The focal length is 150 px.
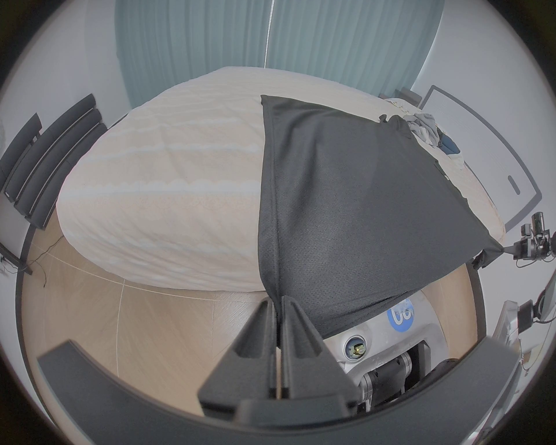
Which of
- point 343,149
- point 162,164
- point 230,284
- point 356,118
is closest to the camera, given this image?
point 162,164

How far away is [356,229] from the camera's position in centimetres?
15.4

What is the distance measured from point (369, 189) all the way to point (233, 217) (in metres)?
0.179

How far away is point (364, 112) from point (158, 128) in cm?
62.9

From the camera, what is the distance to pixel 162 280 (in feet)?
0.820

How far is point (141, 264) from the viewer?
0.184 meters

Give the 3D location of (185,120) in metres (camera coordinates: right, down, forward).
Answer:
(-0.174, -0.195, 0.223)

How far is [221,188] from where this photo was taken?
15.2cm

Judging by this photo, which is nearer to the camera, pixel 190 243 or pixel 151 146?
pixel 190 243

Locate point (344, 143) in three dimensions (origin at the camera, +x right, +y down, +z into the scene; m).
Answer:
(0.119, -0.142, 0.236)

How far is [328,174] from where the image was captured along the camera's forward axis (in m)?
0.184

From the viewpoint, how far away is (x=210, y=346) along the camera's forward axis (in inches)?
14.59

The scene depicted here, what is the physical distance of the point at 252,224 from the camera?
14.7 cm

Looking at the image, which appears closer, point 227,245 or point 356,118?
point 227,245

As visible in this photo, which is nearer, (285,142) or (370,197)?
(370,197)

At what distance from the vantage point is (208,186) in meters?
0.150

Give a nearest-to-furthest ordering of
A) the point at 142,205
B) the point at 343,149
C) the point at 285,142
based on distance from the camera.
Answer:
1. the point at 142,205
2. the point at 285,142
3. the point at 343,149

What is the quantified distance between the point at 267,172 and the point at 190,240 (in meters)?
0.116

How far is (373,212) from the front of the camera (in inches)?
6.55

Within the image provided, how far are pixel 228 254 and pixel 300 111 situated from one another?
32.0cm

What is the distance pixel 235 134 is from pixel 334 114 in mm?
271

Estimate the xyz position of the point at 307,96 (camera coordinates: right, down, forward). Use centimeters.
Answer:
(9.8, -41.3, 39.6)

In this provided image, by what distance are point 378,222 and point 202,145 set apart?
0.253 meters
